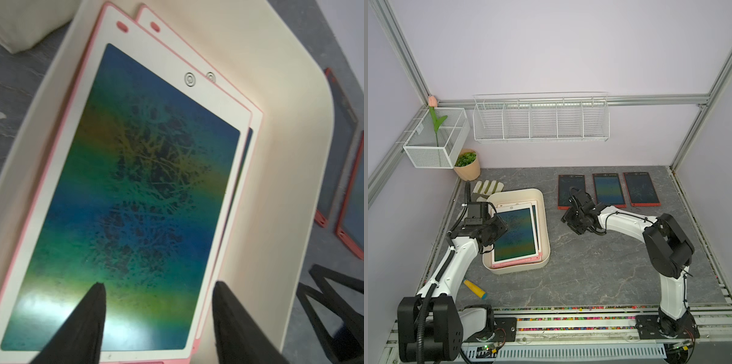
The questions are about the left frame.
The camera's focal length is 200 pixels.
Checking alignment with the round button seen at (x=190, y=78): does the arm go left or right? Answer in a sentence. From the hand's current position, the round button seen at (x=190, y=78) is to the right.
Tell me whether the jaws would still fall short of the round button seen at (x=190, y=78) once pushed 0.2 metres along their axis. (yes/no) no
